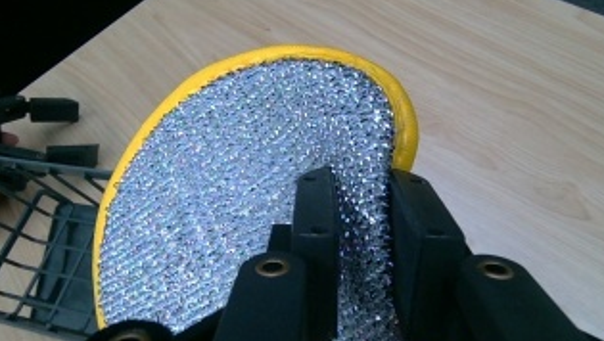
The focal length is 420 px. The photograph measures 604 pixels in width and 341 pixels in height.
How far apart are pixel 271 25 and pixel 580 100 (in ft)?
0.954

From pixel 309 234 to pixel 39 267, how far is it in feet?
1.122

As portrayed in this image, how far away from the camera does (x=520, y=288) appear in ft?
0.208

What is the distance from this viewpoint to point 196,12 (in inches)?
18.83

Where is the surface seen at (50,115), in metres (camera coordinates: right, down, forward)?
(-0.240, -0.052, 0.413)

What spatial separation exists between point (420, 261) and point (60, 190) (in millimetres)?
379

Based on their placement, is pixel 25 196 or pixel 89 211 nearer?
pixel 89 211

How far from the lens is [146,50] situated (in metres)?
0.465

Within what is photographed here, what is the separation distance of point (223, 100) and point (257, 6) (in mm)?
368

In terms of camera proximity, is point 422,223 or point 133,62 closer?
point 422,223

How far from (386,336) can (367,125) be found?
50 mm

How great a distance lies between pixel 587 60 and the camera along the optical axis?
32.4 centimetres

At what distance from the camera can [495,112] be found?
1.047 feet

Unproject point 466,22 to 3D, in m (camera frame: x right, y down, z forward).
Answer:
(0.150, -0.135, 0.375)

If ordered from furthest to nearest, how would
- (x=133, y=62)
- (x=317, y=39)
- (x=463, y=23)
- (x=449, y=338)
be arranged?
1. (x=133, y=62)
2. (x=317, y=39)
3. (x=463, y=23)
4. (x=449, y=338)

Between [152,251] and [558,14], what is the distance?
0.389 meters

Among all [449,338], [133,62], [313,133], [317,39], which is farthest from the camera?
[133,62]

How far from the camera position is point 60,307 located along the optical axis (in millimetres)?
308

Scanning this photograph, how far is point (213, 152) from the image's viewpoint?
0.120 meters

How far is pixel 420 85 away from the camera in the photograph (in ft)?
1.149

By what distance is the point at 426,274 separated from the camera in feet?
0.244

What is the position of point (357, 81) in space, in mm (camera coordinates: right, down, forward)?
(14, -23, 107)

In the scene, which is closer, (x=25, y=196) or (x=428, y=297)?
(x=428, y=297)
